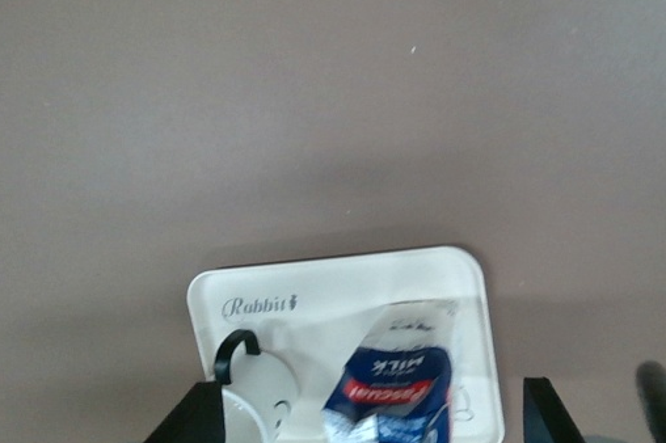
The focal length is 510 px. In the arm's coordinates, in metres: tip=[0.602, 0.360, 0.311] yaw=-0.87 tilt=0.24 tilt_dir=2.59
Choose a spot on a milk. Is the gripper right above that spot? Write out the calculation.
Milk: pixel (387, 416)
Where the gripper would land: (467, 203)
Error right in the image ≈ -0.026 m
Error up in the image ≈ -0.088 m
Image right, in the arm's axes = (cos(yaw), sin(yaw)) = (cos(-0.87), sin(-0.87)) = (0.645, -0.764)
Image up, in the arm's axes = (-sin(yaw), cos(yaw)) = (0.764, 0.645)
Move = error right · image right + error up · image up = -0.026 · (0.645, -0.764) + (-0.088) · (0.764, 0.645) = (-0.084, -0.037) m
Target = tip + move = (0.602, 0.360) + (-0.084, -0.037) = (0.518, 0.323) m
Length of the move = √((-0.084)² + (-0.037)²) = 0.092 m
Lined up (within 0.02 m)? 0.092 ≥ 0.02, so no
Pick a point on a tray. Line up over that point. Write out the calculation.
Tray: pixel (417, 273)
Where the gripper would land: (467, 203)
Error right in the image ≈ -0.045 m
Error up in the image ≈ -0.066 m
Image right, in the arm's axes = (cos(yaw), sin(yaw)) = (cos(-0.87), sin(-0.87)) = (0.645, -0.764)
Image up, in the arm's axes = (-sin(yaw), cos(yaw)) = (0.764, 0.645)
Move = error right · image right + error up · image up = -0.045 · (0.645, -0.764) + (-0.066) · (0.764, 0.645) = (-0.079, -0.008) m
Target = tip + move = (0.602, 0.360) + (-0.079, -0.008) = (0.523, 0.352) m
Length of the move = √((-0.079)² + (-0.008)²) = 0.079 m
Lined up before the move (within 0.02 m)? 0.079 ≥ 0.02, so no
